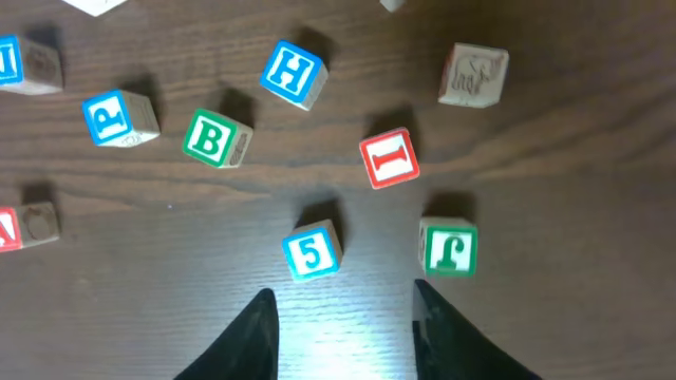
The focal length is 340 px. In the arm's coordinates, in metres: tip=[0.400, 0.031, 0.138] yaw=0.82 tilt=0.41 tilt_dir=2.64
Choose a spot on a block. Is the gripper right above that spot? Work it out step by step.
Block: at (294, 77)
Going straight down, the gripper lands at: (357, 231)
Error right in the picture ≈ -0.038 m
Error up in the picture ≈ 0.098 m
Picture right, in the arm's axes = (cos(yaw), sin(yaw)) = (cos(0.82), sin(0.82)) = (0.682, 0.731)
Picture up, in the arm's axes = (-sin(yaw), cos(yaw)) = (-0.731, 0.682)
Move = error right × picture right + error up × picture up = -0.038 × (0.682, 0.731) + 0.098 × (-0.731, 0.682) = (-0.098, 0.039) m
New position = tip + move = (0.400, 0.031) + (-0.098, 0.039) = (0.302, 0.070) m
Distance to move = √((-0.098)² + 0.039²) = 0.105 m
Lined up (within 0.02 m)? 0.105 ≥ 0.02, so no
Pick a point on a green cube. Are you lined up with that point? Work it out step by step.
Green cube: at (219, 136)
Going straight down, the gripper lands at: (357, 231)
Error right in the picture ≈ -0.086 m
Error up in the picture ≈ 0.063 m
Picture right, in the arm's axes = (cos(yaw), sin(yaw)) = (cos(0.82), sin(0.82)) = (0.682, 0.731)
Picture up, in the arm's axes = (-sin(yaw), cos(yaw)) = (-0.731, 0.682)
Move = error right × picture right + error up × picture up = -0.086 × (0.682, 0.731) + 0.063 × (-0.731, 0.682) = (-0.105, -0.020) m
New position = tip + move = (0.400, 0.031) + (-0.105, -0.020) = (0.295, 0.011) m
Distance to move = √((-0.105)² + (-0.020)²) = 0.107 m
Lined up (within 0.02 m)? 0.107 ≥ 0.02, so no
